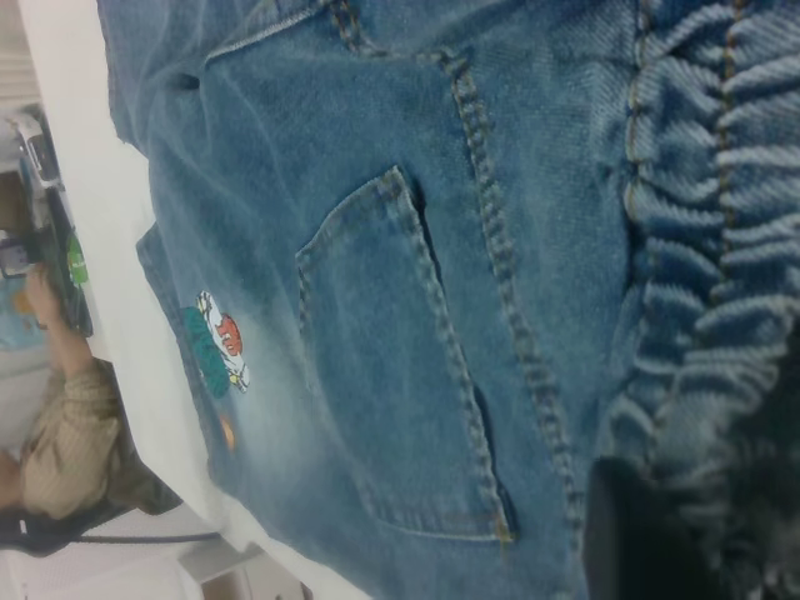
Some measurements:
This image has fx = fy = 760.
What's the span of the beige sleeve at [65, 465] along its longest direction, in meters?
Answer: 0.400
